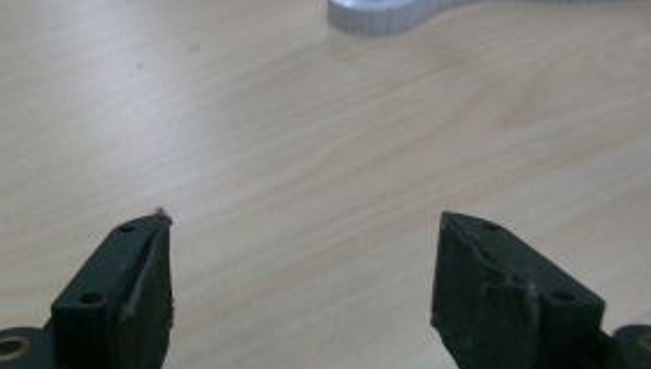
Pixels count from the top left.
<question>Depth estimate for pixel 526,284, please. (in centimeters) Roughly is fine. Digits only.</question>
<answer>8</answer>
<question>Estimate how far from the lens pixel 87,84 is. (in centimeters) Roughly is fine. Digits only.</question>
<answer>28</answer>
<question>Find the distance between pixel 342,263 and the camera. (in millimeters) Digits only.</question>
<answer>182</answer>
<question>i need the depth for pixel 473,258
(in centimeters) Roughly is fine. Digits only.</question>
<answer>9</answer>
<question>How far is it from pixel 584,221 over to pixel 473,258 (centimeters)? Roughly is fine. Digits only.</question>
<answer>13</answer>
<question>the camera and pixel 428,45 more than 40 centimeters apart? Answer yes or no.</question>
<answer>no</answer>
